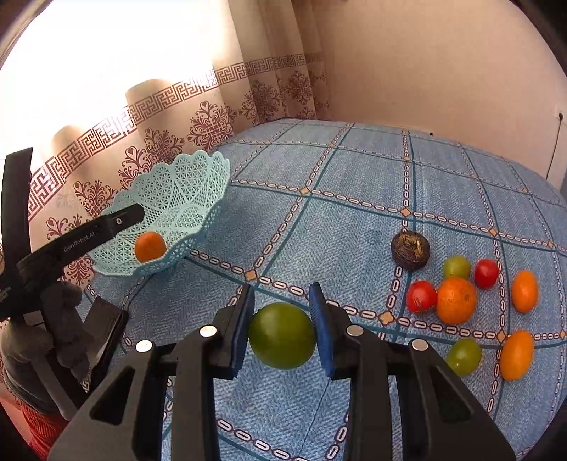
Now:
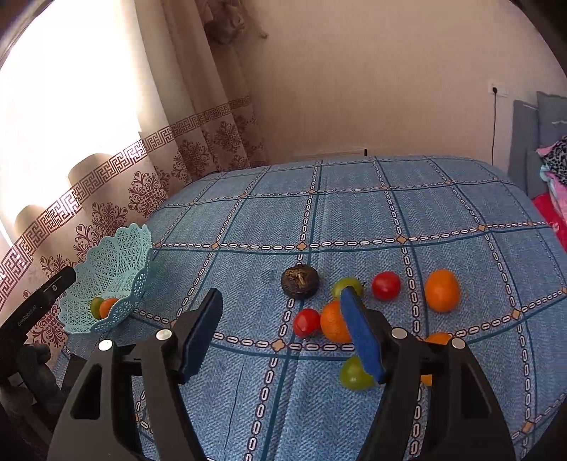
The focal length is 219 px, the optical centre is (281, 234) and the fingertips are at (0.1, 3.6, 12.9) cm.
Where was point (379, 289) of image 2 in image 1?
[482, 276]
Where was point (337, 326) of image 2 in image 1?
[457, 305]
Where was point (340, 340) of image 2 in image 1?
[451, 321]
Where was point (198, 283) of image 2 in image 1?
[286, 230]
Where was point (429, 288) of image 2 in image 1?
[516, 286]
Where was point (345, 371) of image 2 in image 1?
[452, 355]
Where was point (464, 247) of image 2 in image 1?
[538, 257]
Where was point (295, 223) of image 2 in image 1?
[395, 186]
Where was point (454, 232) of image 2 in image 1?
[531, 240]
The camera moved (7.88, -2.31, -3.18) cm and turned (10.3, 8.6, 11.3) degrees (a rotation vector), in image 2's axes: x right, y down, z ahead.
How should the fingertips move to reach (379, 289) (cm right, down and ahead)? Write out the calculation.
In image 1: (482, 276)
Lens distortion: too large to triangulate
Depth ≈ 18.6 cm
Right of the camera ≈ 9.2 cm
Down from the camera ≈ 5.2 cm
From the fingertips = (right, down, depth) − fingertips = (9.2, 5.2, 18.6) − (0.1, 3.6, 12.9) = (9.1, 1.6, 5.7) cm
Between the fingers? no
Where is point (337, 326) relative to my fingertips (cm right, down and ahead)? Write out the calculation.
In image 1: (457, 305)
Lens distortion: too large to triangulate
Depth ≈ 15.8 cm
Right of the camera ≈ 4.4 cm
Down from the camera ≈ 7.2 cm
From the fingertips = (right, down, depth) − fingertips = (4.4, 7.2, 15.8) − (0.1, 3.6, 12.9) = (4.3, 3.6, 2.9) cm
Between the fingers? no
